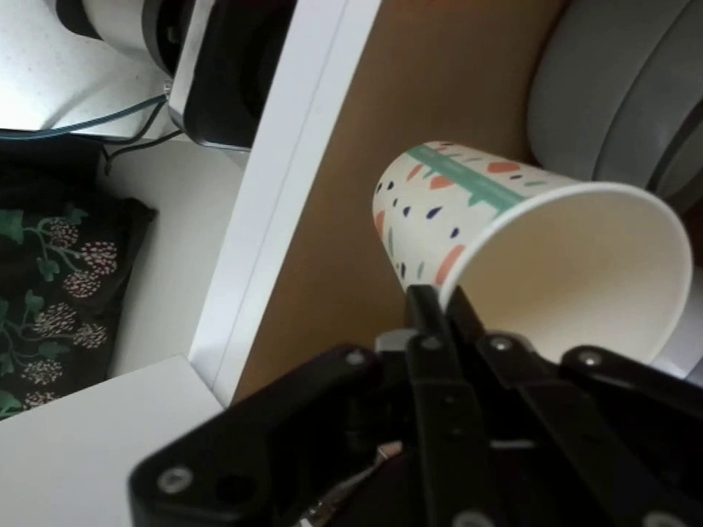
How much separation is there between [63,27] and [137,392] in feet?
1.769

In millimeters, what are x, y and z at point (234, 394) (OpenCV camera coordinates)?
(-71, 80, 324)

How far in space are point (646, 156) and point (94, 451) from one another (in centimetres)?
32.8

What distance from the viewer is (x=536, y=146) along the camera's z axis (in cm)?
36.0

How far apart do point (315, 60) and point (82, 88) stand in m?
0.574

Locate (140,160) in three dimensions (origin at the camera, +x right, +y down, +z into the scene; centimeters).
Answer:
(-42.7, -20.8, 107.2)

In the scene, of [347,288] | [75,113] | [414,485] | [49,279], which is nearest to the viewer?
[414,485]

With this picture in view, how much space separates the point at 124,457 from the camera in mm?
278

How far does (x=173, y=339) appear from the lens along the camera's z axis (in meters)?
1.069

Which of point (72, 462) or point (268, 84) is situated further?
point (268, 84)

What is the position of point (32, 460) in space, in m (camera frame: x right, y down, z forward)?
(-0.159, 0.098, 0.263)

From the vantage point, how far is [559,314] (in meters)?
0.222

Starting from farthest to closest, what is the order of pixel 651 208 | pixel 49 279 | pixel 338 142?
pixel 49 279 → pixel 338 142 → pixel 651 208

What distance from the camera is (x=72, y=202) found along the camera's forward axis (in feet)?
3.390

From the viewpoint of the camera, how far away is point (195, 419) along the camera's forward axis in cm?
30.9

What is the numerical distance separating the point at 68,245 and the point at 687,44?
3.370ft

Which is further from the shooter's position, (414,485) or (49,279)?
(49,279)

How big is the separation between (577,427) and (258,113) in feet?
1.441

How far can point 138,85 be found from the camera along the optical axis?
74.8 cm

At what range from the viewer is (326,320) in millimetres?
349

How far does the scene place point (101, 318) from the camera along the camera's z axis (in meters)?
1.113

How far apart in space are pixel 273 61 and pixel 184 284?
0.645 m

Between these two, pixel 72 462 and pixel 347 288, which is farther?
pixel 347 288
